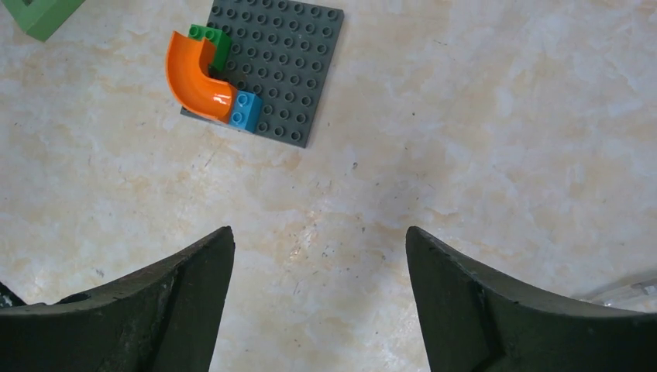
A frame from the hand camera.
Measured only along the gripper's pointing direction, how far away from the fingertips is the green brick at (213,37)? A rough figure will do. 21 centimetres.
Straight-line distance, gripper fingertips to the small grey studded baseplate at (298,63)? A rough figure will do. 21 centimetres.
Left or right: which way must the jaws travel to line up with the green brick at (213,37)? Left.
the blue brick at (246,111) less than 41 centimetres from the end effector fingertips Yep.
